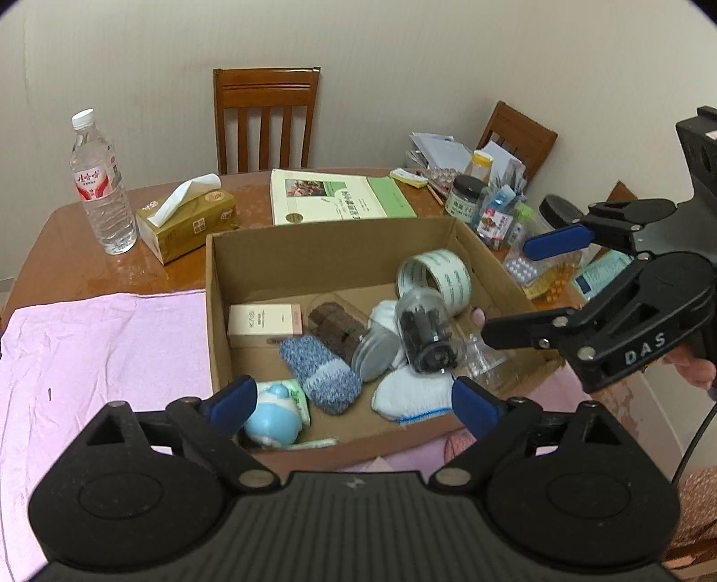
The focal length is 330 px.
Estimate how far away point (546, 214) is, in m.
0.403
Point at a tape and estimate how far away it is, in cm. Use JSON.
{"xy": [438, 278], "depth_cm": 34.9}
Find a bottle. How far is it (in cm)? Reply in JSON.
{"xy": [103, 188], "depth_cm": 33.1}
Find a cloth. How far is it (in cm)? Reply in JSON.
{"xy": [99, 354], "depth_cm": 29.5}
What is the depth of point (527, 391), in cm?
28.1
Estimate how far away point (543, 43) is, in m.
0.910
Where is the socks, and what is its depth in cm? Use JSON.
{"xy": [321, 374], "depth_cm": 28.3}
